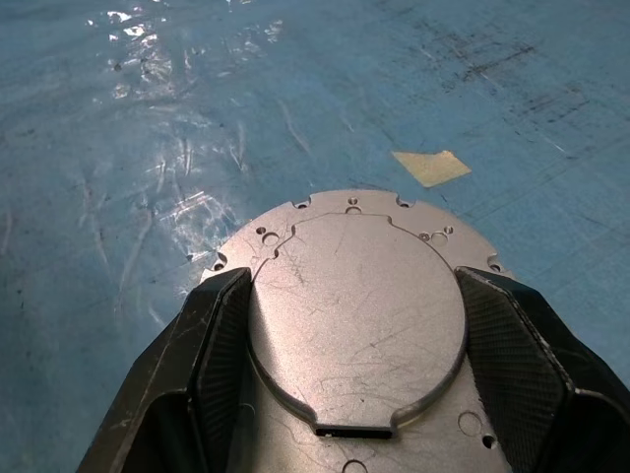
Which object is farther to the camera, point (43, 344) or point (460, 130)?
point (460, 130)

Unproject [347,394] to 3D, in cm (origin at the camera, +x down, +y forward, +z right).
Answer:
(3.3, 8.2, 0.8)

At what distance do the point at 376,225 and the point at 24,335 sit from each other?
13.7cm

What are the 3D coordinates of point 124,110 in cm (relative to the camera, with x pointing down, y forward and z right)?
(-7.4, 22.6, -10.8)

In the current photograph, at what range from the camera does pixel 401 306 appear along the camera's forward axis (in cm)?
9.3

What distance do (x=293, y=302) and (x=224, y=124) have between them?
5.75 inches

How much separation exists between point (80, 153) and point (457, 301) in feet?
0.665

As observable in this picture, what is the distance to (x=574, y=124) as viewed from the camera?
193mm

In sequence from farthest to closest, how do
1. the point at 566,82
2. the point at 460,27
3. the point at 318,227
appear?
the point at 460,27, the point at 566,82, the point at 318,227

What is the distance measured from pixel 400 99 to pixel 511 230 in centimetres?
9.9

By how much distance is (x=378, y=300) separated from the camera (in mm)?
95

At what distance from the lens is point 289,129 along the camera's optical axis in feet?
0.679

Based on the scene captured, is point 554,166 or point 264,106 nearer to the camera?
point 554,166

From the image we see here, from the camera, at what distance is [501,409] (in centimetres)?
7.8

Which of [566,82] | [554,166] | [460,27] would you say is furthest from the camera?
[460,27]

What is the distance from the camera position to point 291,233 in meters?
0.111

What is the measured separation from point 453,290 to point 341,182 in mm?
97

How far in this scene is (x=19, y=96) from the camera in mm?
243

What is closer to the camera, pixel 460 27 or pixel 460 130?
pixel 460 130

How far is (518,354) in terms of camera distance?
72mm

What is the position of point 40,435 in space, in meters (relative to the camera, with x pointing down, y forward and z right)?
(0.063, 0.123, -0.086)

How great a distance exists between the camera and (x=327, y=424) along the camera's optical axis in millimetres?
79

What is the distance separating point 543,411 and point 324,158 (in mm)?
148
